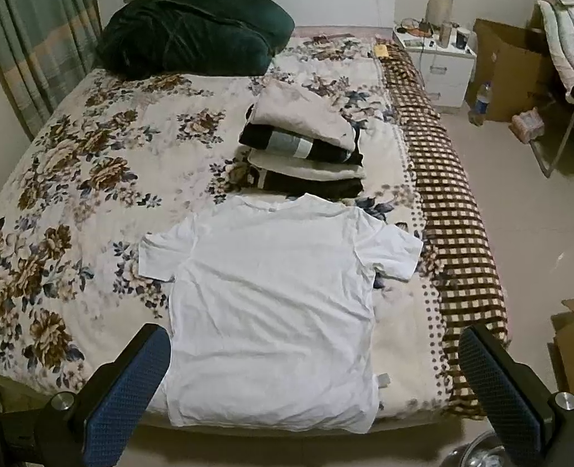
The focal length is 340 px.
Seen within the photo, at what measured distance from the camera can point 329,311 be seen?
2.403 ft

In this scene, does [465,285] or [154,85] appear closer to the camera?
[465,285]

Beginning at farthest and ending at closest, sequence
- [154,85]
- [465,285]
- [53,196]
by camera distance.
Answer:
[154,85] → [53,196] → [465,285]

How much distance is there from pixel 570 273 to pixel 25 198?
2.37 meters

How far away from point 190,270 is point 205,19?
1.16m

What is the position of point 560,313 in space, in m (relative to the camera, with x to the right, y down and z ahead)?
(1.190, 0.362, 1.132)

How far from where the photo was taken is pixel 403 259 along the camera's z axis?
30.67 inches

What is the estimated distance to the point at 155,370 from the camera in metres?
0.11

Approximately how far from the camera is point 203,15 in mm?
1293

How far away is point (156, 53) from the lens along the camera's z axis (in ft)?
4.30

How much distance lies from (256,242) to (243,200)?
13.5 cm

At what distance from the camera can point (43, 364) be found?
67.6cm

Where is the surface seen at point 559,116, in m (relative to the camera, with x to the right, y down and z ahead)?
(1.770, -0.774, 1.635)

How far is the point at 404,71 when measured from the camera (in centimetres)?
134.8

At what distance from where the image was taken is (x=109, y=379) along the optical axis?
9.1cm

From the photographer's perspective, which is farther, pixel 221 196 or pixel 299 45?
pixel 299 45

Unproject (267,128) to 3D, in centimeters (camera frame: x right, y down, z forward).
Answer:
(-4.9, -24.8, 79.0)

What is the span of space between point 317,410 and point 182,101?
1.15 m

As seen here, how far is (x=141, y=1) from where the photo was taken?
1.36 meters

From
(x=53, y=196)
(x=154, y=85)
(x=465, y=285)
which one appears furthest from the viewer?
(x=154, y=85)

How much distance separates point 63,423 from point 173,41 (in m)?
1.57

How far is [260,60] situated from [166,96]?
16.69 inches
